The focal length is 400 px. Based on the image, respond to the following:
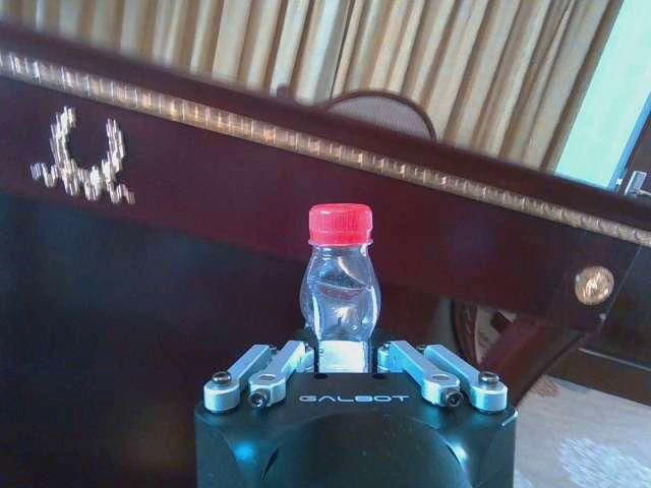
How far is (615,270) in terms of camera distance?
0.451 m

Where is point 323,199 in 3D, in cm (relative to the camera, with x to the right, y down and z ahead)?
(0.2, -4.8, 41.2)

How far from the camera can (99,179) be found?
14.86 inches

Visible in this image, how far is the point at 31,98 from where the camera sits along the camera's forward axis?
0.354 m

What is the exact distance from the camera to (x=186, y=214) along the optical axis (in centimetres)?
42.1

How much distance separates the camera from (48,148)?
0.359 metres

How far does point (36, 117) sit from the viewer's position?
35.4 cm

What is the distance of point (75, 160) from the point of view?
36.9 cm

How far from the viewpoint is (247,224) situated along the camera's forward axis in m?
0.420

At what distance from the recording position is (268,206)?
0.416 m
